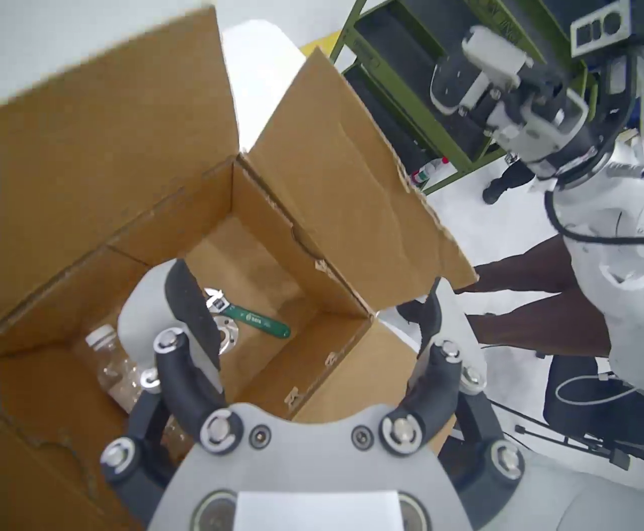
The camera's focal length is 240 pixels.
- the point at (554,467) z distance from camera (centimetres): 34.0
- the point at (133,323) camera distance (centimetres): 7.8
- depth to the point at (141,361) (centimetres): 7.7
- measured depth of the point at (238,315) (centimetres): 36.4
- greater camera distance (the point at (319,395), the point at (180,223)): point at (180,223)
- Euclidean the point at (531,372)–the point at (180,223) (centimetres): 222.6
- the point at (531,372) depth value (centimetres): 155.2
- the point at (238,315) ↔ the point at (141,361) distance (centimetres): 29.5
